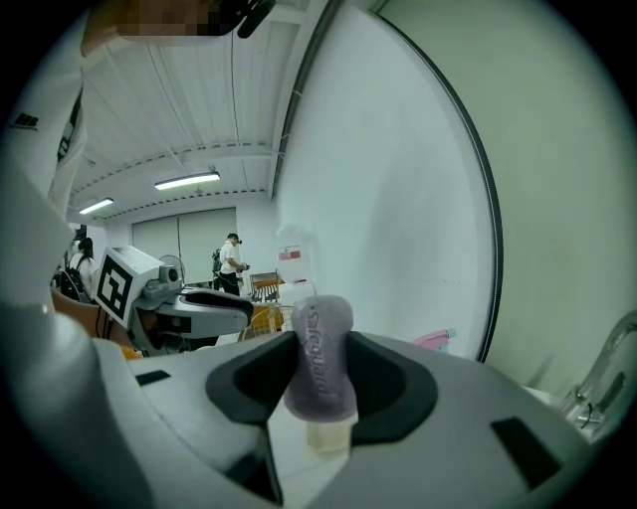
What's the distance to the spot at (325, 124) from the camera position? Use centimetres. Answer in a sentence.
Relative to the camera, the spot at (325, 124) sits at a depth of 74.9 cm.
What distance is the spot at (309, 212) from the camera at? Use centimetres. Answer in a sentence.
From the viewpoint of this photo, the spot at (309, 212) is 122.7 cm away.
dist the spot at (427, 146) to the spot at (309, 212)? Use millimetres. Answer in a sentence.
The vector from the spot at (427, 146) to the spot at (309, 212) has a length of 1023 mm.
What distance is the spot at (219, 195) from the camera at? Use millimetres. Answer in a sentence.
From where the picture was taken, the spot at (219, 195) is about 3380 mm away.
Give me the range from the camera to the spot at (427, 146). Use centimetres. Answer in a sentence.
The spot at (427, 146) has a depth from the camera of 27.6 cm.
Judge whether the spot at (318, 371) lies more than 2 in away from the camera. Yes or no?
Yes.
